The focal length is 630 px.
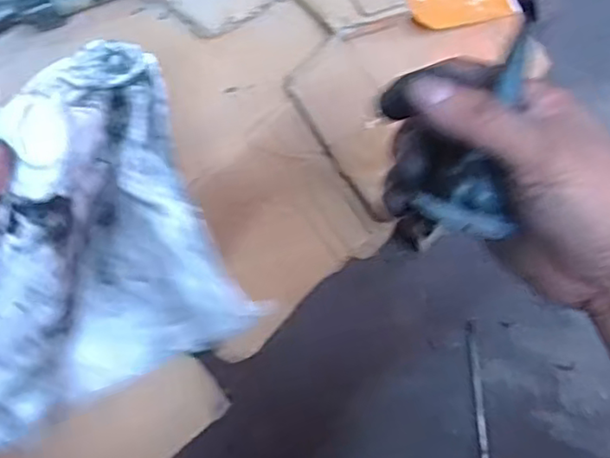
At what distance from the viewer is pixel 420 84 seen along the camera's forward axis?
9.94 inches

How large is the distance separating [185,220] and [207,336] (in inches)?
3.83

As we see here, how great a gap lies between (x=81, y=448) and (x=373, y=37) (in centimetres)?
36.0

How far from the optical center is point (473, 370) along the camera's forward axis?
0.723 m

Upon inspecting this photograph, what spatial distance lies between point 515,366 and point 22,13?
0.599m

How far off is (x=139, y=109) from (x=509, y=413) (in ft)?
1.799

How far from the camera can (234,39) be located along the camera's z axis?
1.635ft

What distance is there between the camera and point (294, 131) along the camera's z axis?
1.583ft

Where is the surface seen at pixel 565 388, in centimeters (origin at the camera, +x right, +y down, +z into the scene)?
(27.6, 16.3, 69.9)

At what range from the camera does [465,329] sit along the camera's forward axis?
739 millimetres

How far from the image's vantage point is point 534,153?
0.246m

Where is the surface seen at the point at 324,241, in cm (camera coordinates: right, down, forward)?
(1.6, 0.6, 52.0)

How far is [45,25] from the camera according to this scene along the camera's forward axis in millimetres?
517

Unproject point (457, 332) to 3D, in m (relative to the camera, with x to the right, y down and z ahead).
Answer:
(0.174, 0.112, 0.741)

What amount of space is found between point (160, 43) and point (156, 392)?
0.266 m

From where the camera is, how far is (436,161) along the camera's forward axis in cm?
27.5

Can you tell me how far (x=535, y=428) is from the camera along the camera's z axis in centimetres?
69.8
